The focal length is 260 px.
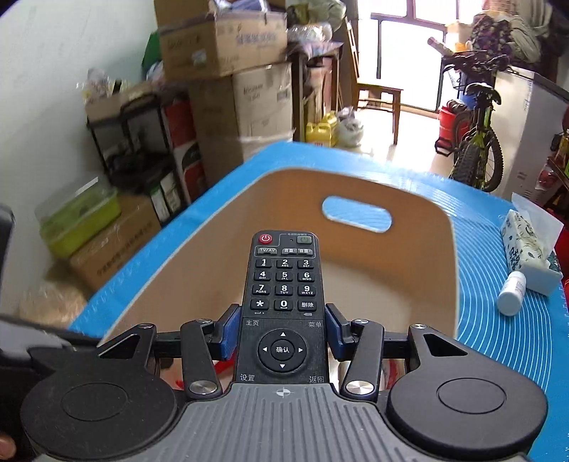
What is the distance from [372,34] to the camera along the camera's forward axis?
2.08 m

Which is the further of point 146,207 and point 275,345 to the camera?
point 146,207

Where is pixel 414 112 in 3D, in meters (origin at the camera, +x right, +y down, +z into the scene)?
(1.506, -1.575, 2.477)

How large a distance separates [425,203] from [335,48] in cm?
177.0

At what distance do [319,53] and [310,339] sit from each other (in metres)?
1.44

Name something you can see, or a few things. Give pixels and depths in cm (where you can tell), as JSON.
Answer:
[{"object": "white bottle", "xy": [511, 294]}, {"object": "table", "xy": [498, 341], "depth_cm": 23.2}, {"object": "bin", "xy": [420, 248], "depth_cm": 26.3}]

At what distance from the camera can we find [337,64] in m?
1.52

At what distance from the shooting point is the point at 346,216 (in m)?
0.42

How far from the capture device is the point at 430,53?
1981 mm

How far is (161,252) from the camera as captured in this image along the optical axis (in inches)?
14.89

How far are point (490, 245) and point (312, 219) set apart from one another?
316mm

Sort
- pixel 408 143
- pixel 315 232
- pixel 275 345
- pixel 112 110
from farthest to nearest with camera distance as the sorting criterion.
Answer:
pixel 408 143 > pixel 112 110 > pixel 315 232 > pixel 275 345

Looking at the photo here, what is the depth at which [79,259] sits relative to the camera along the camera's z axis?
0.71 meters

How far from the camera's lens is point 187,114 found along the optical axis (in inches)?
38.19

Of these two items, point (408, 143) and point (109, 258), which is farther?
point (408, 143)

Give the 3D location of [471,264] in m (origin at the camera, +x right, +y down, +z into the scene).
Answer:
(0.281, 0.021, 0.325)

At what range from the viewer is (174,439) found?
0.130 ft

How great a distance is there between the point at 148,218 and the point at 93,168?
42.4 cm
